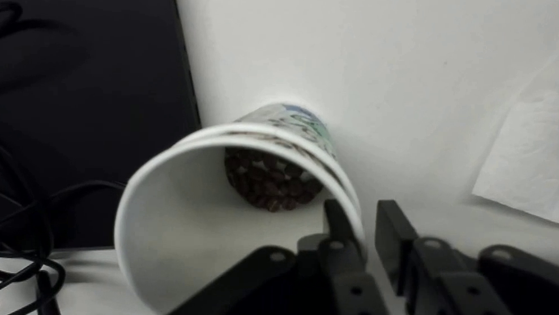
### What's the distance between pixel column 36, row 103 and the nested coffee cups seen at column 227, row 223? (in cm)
About 14.6 cm.

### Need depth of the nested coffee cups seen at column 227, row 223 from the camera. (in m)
About 0.237 m.

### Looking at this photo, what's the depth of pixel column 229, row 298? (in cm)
About 10.1 cm.

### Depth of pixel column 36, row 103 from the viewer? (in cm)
About 26.6 cm.

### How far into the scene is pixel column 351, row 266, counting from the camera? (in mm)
About 115 mm.

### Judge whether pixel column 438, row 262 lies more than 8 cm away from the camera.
Yes.

